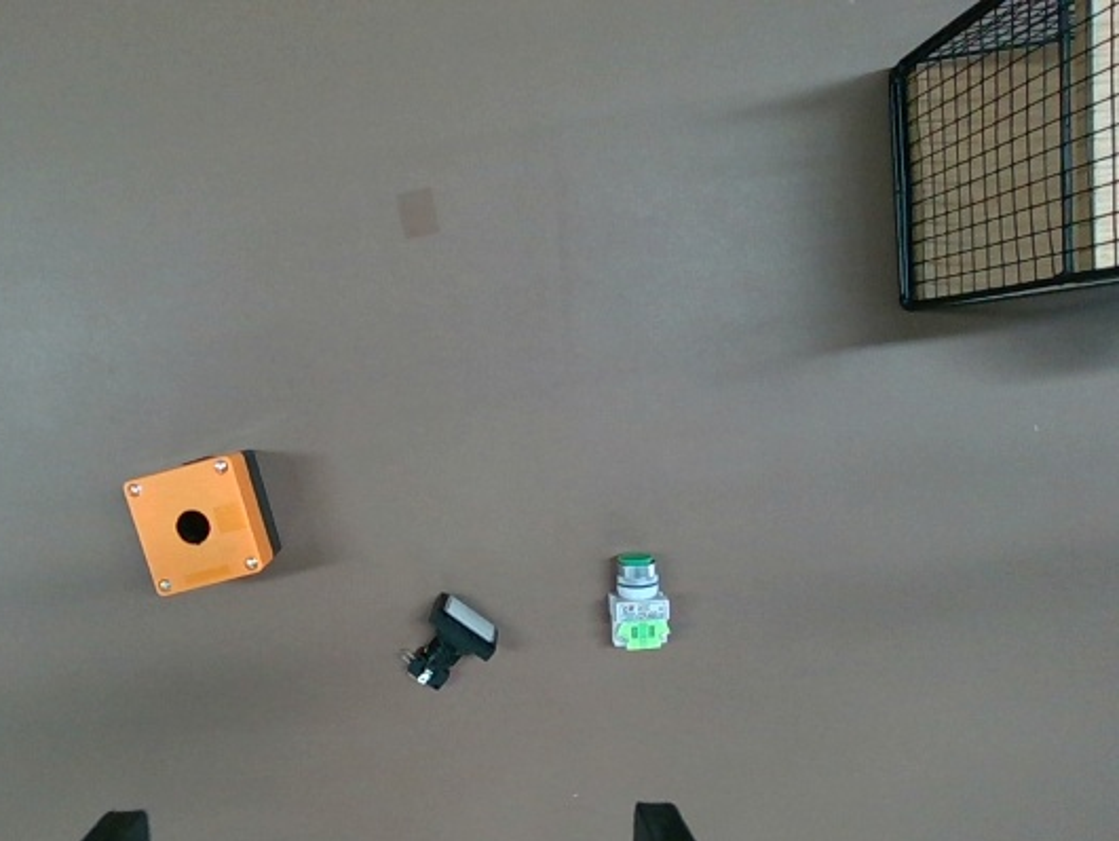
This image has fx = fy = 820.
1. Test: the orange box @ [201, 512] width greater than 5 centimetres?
Yes.
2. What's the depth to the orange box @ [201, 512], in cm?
Approximately 51.3 centimetres.
